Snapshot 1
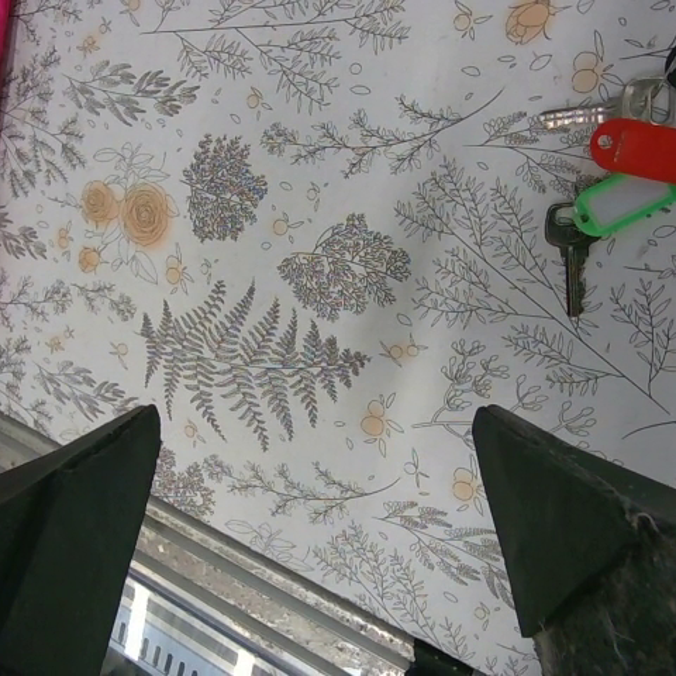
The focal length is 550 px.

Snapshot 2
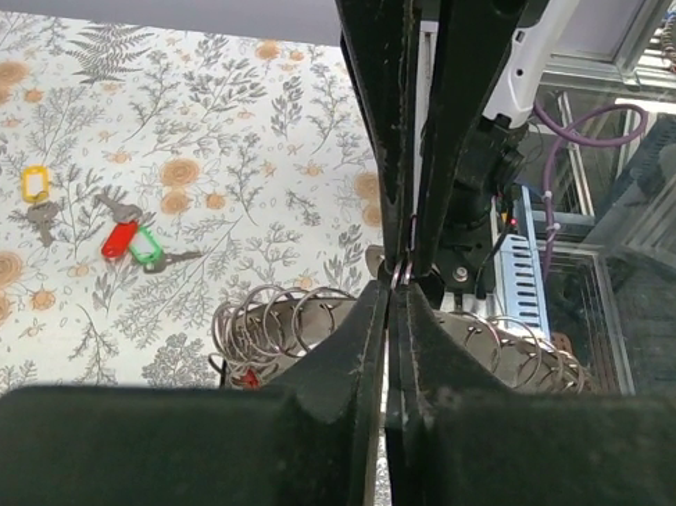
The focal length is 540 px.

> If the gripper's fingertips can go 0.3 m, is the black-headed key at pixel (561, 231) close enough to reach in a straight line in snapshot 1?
yes
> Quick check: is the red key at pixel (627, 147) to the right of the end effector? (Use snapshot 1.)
yes
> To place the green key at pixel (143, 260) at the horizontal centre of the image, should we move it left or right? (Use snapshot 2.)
right
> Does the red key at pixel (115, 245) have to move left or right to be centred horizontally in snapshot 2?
right
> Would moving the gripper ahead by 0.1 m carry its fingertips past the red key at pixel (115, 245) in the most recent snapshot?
no
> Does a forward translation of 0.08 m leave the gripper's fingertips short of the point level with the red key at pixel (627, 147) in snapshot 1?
yes
